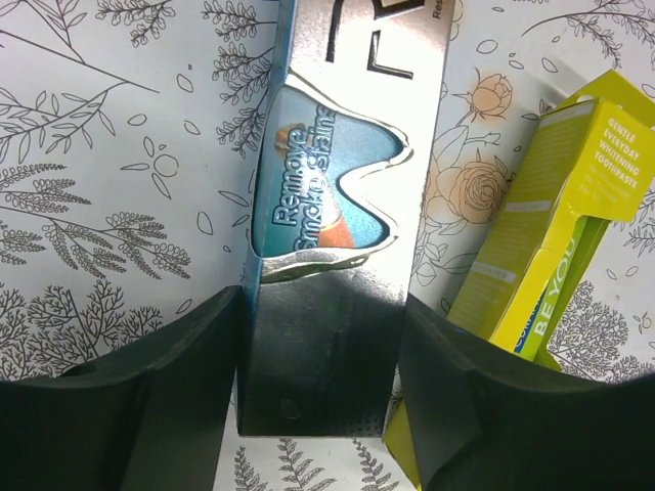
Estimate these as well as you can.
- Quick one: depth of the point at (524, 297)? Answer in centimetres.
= 14.0
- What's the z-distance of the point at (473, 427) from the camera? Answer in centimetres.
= 6.5
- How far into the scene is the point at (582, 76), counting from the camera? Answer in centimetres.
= 17.4
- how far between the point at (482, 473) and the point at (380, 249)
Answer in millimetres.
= 66
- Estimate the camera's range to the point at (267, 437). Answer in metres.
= 0.119
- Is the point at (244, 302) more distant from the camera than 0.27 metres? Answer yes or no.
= No.
